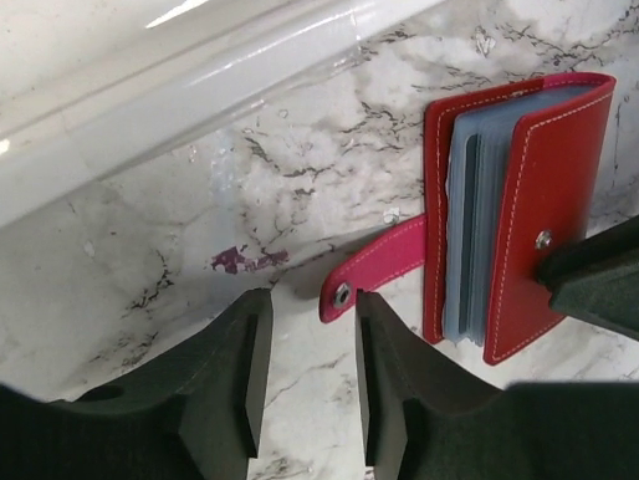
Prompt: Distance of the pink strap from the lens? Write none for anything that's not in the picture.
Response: Around 17.6 cm.

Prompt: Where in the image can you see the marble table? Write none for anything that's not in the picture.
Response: x=121, y=249

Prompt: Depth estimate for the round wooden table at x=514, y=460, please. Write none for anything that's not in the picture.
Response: none

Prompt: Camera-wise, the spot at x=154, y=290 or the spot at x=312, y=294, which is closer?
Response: That would be the spot at x=154, y=290.

